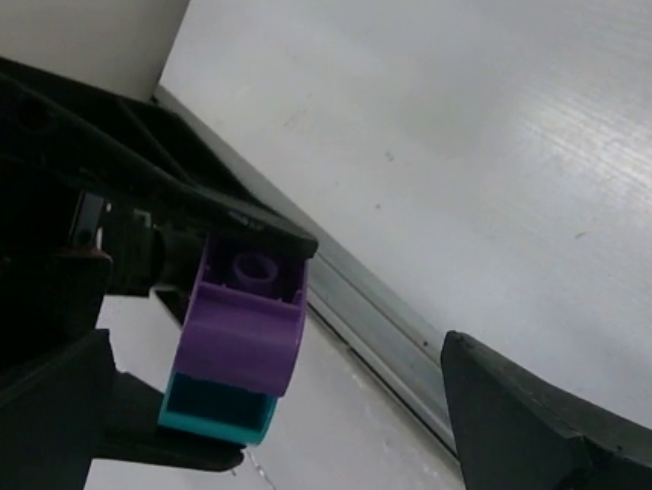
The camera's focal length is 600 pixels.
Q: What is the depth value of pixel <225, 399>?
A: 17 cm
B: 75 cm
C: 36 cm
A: A
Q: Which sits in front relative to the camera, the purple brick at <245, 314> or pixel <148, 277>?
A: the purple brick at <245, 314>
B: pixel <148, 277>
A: A
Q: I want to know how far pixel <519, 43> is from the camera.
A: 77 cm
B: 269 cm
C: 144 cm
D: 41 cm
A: D
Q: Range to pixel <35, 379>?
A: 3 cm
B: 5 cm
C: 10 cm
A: C
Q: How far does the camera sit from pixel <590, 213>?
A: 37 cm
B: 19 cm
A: A
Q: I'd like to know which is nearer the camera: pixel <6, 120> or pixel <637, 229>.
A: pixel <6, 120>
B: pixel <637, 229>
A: A
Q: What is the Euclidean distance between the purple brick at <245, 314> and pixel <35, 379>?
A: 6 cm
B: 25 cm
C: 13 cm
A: A
